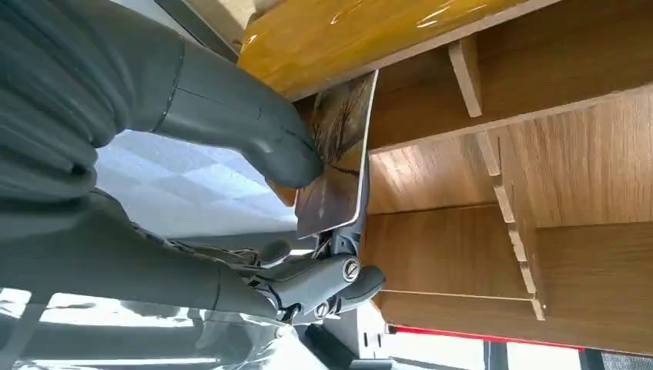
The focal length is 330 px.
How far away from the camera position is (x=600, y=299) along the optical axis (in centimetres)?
19.1

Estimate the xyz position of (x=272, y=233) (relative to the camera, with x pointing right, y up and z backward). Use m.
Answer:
(-0.580, -0.484, -3.530)

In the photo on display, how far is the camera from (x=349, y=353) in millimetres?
1125

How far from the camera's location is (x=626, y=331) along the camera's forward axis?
18.0 cm

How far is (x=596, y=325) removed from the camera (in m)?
0.188

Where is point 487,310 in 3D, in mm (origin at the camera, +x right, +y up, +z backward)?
(109, -83, -224)

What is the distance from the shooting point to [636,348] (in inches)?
6.90

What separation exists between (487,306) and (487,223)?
5.7 centimetres

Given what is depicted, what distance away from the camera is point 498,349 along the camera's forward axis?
2.892 m

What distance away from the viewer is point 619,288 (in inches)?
7.41

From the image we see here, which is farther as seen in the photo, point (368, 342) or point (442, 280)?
point (368, 342)

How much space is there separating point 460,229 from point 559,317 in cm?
7.6

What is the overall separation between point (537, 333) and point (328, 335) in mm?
1103

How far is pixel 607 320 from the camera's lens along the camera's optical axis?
0.185m

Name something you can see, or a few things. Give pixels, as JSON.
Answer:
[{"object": "card", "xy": [339, 162]}]

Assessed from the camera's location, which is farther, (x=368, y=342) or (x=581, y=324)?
(x=368, y=342)

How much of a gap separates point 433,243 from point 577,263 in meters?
0.085
